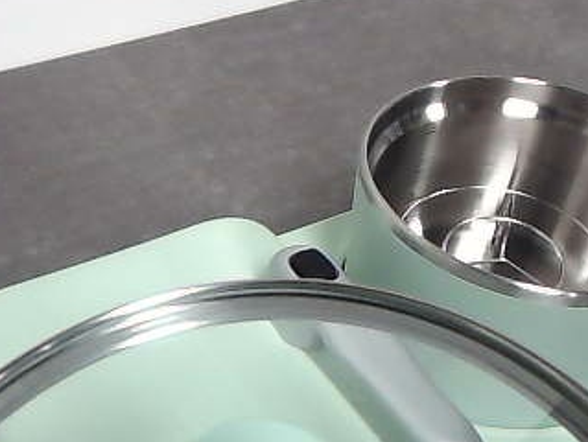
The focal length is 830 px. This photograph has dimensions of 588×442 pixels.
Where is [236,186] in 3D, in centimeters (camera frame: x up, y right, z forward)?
(2.4, -4.0, 58.4)

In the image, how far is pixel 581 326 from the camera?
34.7cm

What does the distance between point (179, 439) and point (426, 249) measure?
12.8 cm

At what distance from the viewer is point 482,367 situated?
193 millimetres

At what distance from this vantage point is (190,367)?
0.36 meters

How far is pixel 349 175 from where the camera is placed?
23.77 inches

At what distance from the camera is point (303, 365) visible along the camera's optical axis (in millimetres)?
364

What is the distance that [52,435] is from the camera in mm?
325

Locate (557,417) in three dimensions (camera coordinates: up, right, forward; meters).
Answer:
(-0.043, 0.057, 0.181)

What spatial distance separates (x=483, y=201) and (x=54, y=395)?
24.5 cm

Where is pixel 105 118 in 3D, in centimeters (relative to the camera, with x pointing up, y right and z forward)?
(7.7, -14.1, 63.3)

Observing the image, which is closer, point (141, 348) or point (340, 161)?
point (141, 348)

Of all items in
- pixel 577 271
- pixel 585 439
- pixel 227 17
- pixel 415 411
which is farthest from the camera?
pixel 227 17

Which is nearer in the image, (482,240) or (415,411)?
(415,411)

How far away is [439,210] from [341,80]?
0.28 m

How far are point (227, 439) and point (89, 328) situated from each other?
80mm

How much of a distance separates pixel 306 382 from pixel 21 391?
0.19 meters

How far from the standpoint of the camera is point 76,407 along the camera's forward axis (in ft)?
1.10

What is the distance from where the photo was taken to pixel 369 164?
0.40 metres

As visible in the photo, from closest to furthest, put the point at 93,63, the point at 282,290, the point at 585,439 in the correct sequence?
the point at 585,439 → the point at 282,290 → the point at 93,63

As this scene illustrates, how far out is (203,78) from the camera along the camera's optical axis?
684mm

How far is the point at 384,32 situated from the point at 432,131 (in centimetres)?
34.2

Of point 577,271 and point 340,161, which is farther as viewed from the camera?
point 340,161
